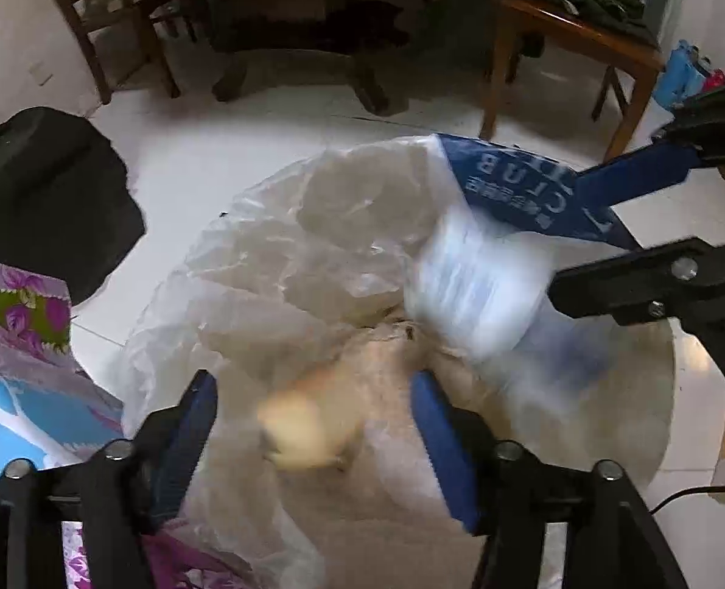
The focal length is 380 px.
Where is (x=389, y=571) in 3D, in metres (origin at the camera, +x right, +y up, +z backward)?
(0.015, -0.113, -0.123)

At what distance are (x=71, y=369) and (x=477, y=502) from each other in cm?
48.6

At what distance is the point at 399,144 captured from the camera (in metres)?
0.203

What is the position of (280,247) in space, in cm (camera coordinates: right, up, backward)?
(-4.3, 2.5, -19.3)

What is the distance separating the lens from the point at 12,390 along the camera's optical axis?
0.121m

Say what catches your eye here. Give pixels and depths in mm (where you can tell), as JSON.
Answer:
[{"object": "yellow sponge", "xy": [310, 427]}, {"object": "translucent white trash bag", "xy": [316, 254], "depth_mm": 219}, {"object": "black cover", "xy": [24, 199], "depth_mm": 635}]

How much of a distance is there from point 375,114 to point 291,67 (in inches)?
17.00

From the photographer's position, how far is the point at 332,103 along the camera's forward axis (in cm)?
100.8

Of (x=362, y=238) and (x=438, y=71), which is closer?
(x=362, y=238)

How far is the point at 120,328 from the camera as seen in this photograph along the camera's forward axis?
688 millimetres

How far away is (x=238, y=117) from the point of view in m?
1.003

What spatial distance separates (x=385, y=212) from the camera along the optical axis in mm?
241

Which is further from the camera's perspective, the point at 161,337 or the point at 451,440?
the point at 161,337

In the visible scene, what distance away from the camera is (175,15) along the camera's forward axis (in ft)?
3.621

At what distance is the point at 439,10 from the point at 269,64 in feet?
2.262

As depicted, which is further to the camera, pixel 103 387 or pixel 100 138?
pixel 100 138

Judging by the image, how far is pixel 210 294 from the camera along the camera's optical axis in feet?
0.522

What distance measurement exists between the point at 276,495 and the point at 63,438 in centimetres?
10.0
